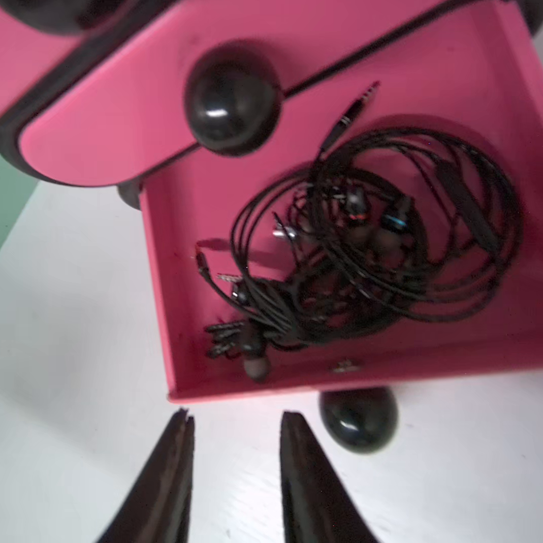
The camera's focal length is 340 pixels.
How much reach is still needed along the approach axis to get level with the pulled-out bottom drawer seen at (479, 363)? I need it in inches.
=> The fingertips would come level with the pulled-out bottom drawer seen at (479, 363) after a forward move of 0.7in.
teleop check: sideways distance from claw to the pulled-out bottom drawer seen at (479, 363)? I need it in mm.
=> Taken left-right from the claw, the pulled-out bottom drawer seen at (479, 363) is located 79mm right.
